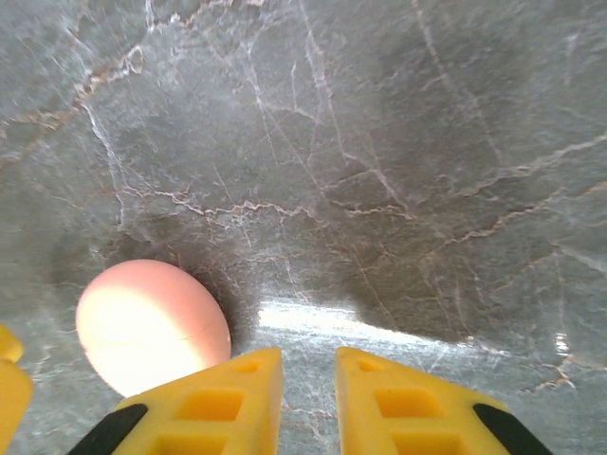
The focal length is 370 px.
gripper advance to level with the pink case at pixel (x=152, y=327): 1 centimeter
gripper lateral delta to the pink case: 4 centimeters left
